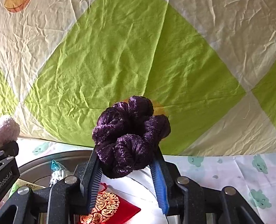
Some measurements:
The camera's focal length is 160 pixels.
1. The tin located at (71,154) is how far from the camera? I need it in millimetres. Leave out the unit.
286
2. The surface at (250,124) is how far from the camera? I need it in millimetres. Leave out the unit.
335
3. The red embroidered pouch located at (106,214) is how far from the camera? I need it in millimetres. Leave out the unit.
166
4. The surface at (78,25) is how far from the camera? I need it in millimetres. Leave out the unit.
277
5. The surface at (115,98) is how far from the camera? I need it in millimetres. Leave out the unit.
322
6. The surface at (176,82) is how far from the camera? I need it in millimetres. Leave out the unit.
297
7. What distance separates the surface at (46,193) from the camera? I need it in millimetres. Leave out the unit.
64
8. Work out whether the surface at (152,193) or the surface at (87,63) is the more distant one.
surface at (87,63)
